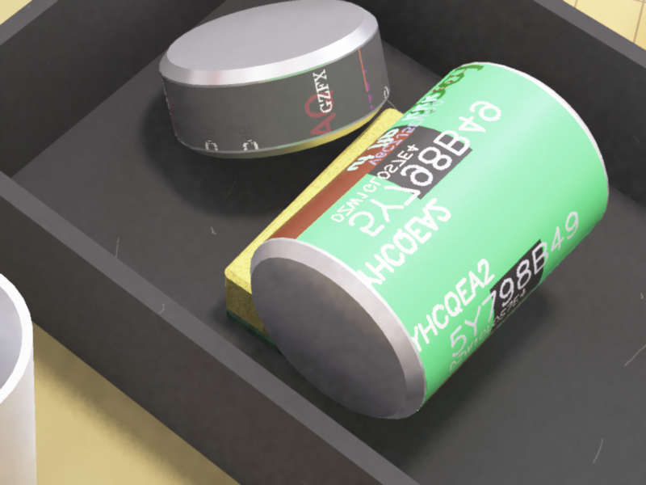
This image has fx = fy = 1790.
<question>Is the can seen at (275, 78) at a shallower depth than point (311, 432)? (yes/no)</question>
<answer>no</answer>
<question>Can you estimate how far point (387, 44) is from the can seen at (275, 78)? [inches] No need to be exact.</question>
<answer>4</answer>
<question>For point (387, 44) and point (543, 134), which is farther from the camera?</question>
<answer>point (387, 44)</answer>
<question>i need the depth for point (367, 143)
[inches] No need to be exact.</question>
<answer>27</answer>
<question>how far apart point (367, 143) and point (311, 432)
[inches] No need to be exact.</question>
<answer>6</answer>
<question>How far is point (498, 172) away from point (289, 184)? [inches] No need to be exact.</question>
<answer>6</answer>
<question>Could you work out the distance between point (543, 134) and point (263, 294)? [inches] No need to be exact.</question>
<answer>4</answer>
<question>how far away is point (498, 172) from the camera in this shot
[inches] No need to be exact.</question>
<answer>23</answer>
